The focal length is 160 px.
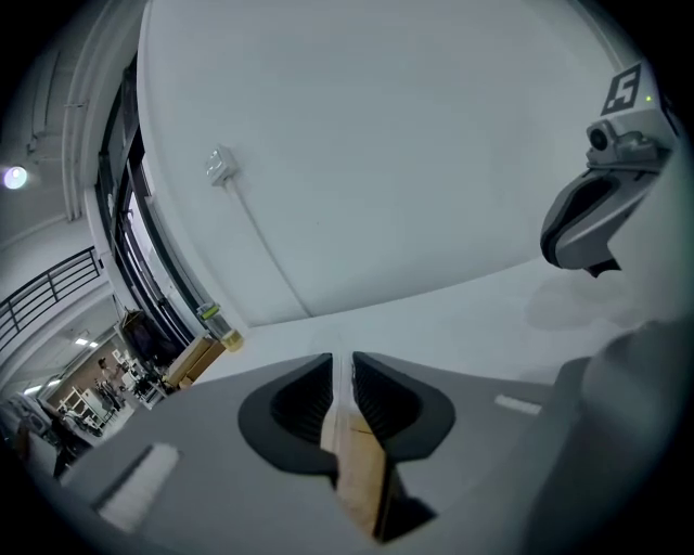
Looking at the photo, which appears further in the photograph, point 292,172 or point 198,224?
point 198,224

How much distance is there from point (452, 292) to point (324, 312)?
0.357m

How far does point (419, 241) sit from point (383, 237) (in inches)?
3.31

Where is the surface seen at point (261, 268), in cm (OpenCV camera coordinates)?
(-25.9, -2.3, 47.4)

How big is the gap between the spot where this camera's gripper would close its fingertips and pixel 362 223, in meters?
0.310

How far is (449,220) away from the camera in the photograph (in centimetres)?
32.2

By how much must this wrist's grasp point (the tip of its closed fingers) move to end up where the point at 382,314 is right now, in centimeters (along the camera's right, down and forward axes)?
(6.6, 2.6, 21.2)

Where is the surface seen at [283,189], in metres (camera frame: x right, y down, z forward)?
(-0.153, -0.215, 0.362)

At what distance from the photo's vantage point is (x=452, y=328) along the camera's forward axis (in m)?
0.208

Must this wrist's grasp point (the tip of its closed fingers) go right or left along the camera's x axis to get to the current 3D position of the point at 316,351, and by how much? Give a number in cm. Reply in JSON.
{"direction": "left", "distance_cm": 6.7}

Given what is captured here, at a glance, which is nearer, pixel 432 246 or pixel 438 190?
pixel 438 190

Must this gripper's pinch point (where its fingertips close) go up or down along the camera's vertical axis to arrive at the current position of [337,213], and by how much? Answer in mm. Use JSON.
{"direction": "up", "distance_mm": 200}

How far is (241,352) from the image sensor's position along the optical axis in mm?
436

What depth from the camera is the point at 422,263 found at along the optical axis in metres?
0.376

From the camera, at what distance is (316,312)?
50.5cm

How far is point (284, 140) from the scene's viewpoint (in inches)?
12.14

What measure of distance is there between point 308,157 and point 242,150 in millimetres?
203

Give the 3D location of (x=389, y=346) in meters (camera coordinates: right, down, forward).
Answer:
(0.070, 0.112, 0.242)

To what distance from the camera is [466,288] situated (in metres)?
0.262

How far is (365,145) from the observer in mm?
291

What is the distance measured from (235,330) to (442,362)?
0.590m

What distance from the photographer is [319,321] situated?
41.1 centimetres

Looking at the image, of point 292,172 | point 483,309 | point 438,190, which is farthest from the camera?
point 292,172

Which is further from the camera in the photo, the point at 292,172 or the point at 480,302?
the point at 292,172

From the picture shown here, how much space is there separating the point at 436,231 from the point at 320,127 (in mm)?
352

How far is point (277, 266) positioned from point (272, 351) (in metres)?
0.239

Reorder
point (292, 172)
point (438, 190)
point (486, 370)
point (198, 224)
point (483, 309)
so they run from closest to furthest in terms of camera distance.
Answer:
point (486, 370)
point (483, 309)
point (438, 190)
point (292, 172)
point (198, 224)
